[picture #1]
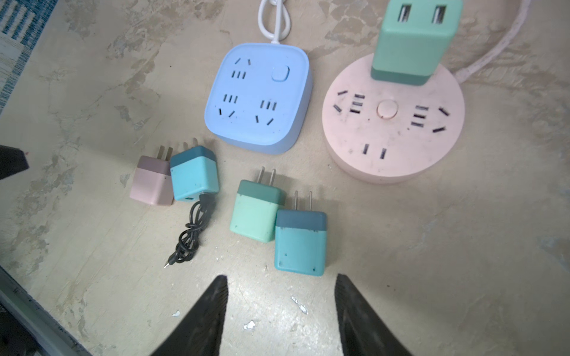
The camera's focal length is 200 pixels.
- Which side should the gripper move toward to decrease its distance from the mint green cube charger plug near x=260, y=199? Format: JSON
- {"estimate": "left"}
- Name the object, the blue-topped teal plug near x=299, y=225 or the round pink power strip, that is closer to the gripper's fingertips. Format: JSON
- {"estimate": "blue-topped teal plug"}
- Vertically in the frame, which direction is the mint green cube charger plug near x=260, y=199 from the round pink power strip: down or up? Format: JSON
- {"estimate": "down"}
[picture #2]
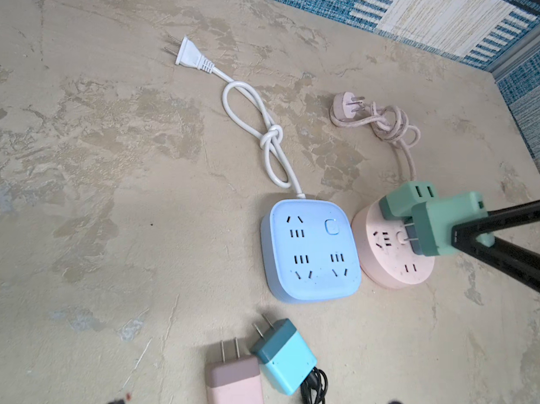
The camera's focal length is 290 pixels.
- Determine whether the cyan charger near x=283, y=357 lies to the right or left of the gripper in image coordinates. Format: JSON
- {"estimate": "right"}
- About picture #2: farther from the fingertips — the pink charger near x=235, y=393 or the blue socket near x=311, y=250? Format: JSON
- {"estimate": "blue socket"}
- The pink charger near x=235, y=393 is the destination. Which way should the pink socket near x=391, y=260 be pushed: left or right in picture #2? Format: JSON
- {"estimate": "left"}
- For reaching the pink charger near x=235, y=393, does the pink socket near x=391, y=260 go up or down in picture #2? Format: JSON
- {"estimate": "down"}
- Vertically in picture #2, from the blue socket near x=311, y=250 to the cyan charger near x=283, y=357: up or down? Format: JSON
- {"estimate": "down"}
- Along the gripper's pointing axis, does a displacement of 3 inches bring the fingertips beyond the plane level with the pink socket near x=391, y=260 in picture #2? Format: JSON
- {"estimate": false}
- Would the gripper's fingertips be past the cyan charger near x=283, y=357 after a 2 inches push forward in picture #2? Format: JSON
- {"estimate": false}
